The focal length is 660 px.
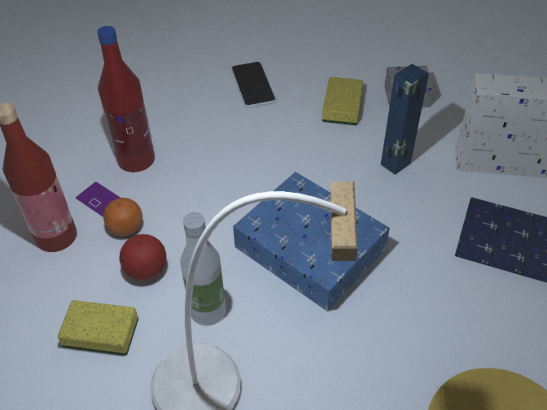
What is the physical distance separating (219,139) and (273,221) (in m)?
0.299

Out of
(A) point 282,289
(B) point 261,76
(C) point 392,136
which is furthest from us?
(B) point 261,76

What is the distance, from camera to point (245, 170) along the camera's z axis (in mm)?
1305

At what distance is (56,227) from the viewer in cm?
113.6

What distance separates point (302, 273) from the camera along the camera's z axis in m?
1.070

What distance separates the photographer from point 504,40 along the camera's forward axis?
1574 millimetres

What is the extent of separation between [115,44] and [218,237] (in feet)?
1.245

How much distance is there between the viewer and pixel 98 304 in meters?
1.065

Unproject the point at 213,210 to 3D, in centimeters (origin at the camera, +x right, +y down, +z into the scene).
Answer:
(-11.2, 1.0, 123.8)

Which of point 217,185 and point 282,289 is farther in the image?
point 217,185

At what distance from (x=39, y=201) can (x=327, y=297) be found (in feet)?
1.620

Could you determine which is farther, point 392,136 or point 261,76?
point 261,76

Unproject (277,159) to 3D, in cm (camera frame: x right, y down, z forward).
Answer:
(0.7, -9.2, 132.5)

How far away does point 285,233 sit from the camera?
1123 millimetres

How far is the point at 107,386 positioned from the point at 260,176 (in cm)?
49.6

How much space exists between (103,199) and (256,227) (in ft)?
1.063

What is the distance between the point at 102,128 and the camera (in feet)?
4.567

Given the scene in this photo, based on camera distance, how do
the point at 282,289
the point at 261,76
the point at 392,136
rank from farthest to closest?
1. the point at 261,76
2. the point at 392,136
3. the point at 282,289

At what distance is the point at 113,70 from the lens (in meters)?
1.143

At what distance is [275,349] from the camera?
1046 millimetres

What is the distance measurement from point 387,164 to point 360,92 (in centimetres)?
20.0

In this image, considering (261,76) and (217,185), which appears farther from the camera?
(261,76)

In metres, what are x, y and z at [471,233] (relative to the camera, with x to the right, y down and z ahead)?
(0.348, 0.049, 1.180)
